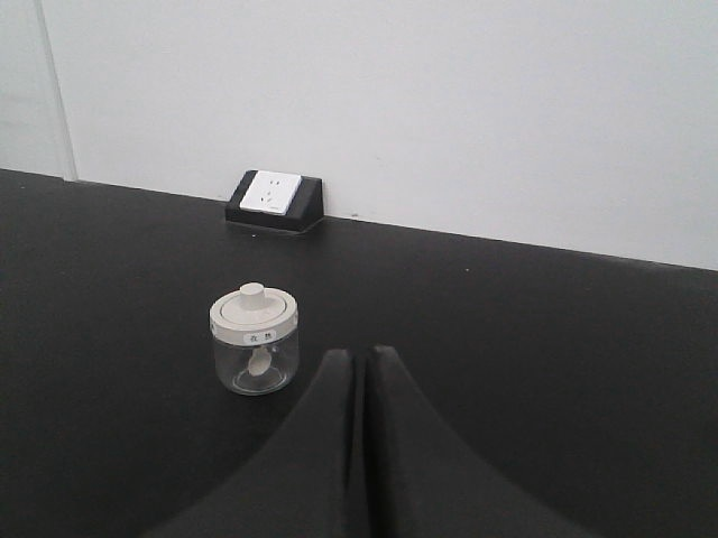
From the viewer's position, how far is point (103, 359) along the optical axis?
0.580 meters

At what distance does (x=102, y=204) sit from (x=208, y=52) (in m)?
0.341

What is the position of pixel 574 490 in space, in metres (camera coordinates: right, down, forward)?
(0.167, 0.185, 0.425)

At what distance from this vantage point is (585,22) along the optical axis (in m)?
0.715

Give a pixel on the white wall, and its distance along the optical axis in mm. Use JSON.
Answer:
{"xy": [449, 100], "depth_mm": 816}

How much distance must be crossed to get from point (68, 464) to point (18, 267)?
434 mm

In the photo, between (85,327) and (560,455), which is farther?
(85,327)

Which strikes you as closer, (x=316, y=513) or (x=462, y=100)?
(x=316, y=513)

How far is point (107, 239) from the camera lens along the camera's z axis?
86.7 centimetres

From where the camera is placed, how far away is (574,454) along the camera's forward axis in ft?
1.502

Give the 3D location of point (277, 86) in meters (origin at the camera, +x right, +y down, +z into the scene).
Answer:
(-0.131, -0.268, 0.911)

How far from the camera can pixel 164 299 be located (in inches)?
27.38

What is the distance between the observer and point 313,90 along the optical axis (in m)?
0.890

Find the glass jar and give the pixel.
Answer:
(255, 340)

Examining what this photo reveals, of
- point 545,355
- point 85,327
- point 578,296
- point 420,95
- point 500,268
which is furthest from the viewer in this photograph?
point 420,95

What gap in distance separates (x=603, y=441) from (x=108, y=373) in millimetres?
468

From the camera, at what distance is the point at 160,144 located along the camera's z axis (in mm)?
1046

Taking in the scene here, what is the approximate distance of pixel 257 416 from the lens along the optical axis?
498mm

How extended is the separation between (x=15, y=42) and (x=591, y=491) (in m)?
1.218
